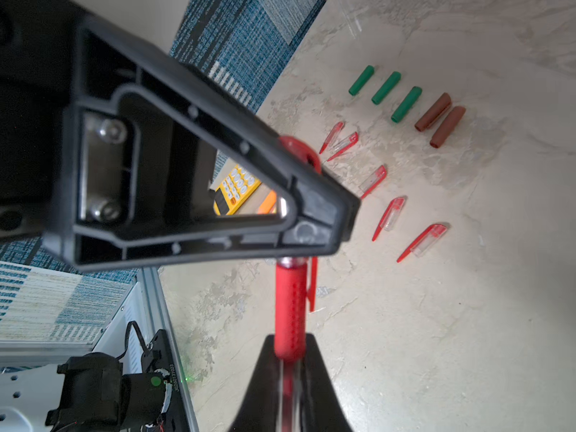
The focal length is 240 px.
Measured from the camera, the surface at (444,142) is 10.2 inches away.
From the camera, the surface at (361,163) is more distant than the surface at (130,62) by 9.7 inches.
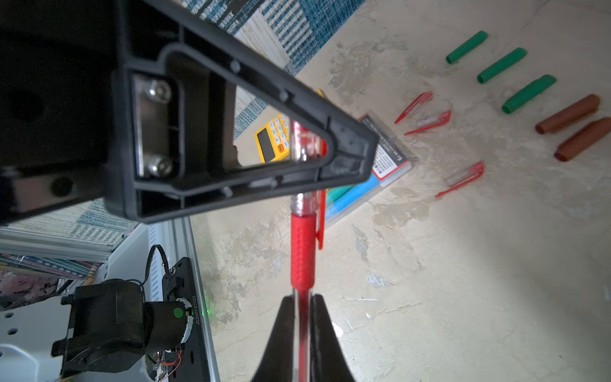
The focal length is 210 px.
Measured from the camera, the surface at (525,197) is 7.7 inches away.
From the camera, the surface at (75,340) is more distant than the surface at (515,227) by 1.2 inches.
